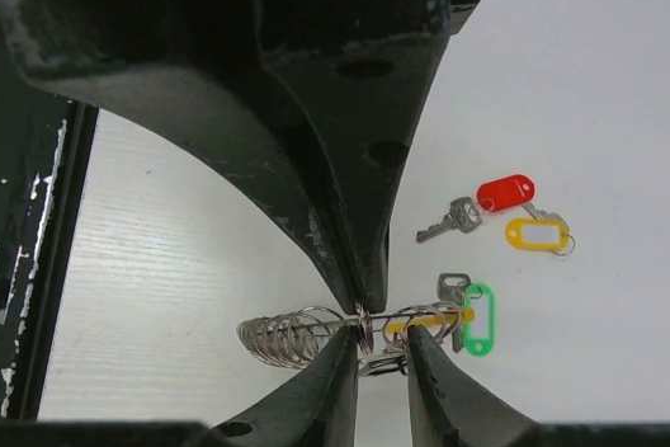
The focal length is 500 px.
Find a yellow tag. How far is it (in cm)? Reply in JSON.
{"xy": [525, 233], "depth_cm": 35.4}
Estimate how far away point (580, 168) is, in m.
0.382
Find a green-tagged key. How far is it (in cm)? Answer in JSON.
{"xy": [479, 333], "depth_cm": 32.9}
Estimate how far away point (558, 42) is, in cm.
40.3
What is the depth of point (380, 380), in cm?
30.6
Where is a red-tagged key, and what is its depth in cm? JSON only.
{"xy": [512, 191], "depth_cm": 35.7}
